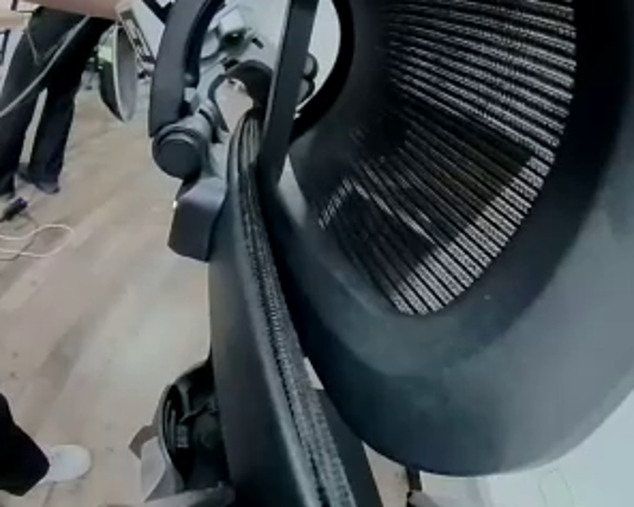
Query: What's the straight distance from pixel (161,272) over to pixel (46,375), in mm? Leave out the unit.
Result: 707
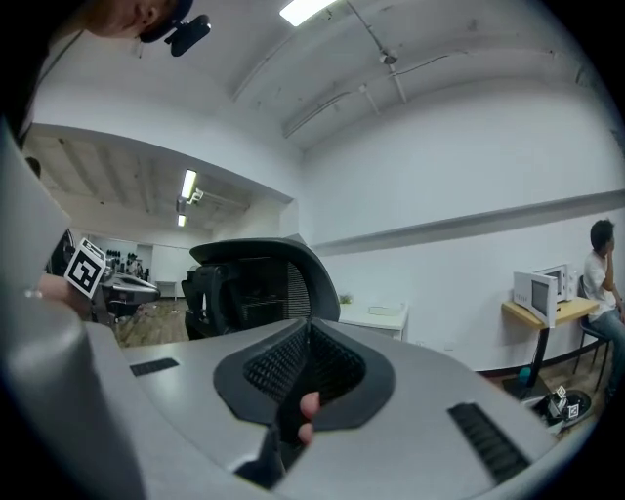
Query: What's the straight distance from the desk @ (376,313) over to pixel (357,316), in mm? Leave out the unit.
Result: 164
